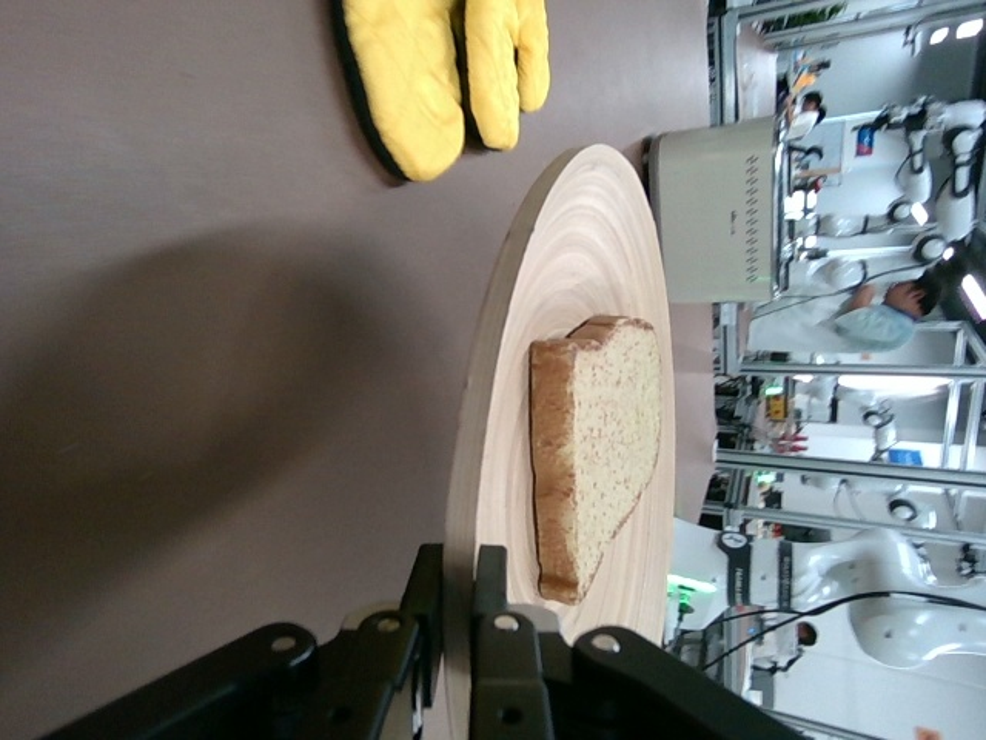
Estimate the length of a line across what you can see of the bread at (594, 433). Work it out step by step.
Real size: about 11.0 cm
Endpoints: (594, 318), (594, 575)
Apparent size = 575 - 318 = 257 px
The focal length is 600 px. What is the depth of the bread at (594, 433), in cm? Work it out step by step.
Depth = focal length * real size / apparent size = 600 * 11.0 / 257 = 25.7 cm
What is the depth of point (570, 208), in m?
0.234
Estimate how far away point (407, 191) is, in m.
0.350
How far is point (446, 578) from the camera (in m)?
0.146
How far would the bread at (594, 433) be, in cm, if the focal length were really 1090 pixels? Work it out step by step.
Depth = focal length * real size / apparent size = 1090 * 11.0 / 257 = 46.7 cm
